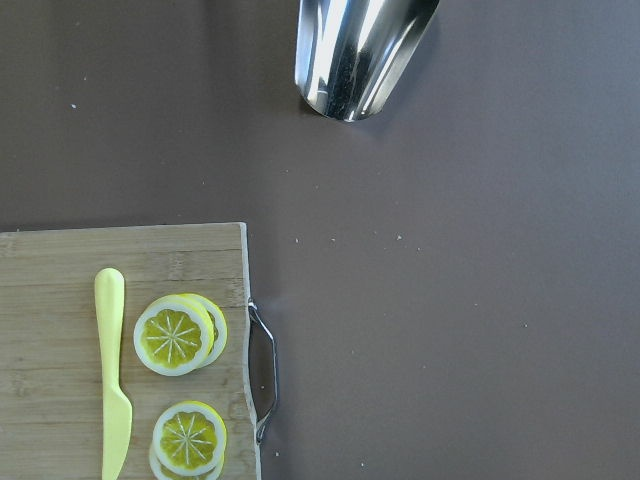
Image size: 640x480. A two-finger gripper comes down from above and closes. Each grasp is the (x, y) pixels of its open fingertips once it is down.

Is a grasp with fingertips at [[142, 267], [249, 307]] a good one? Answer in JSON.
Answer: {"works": false, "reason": "slips"}

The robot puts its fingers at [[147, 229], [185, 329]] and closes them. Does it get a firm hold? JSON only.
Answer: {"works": false, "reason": "finger_hits_object"}

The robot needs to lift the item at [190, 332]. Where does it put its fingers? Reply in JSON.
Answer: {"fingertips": [[144, 291], [215, 376]]}

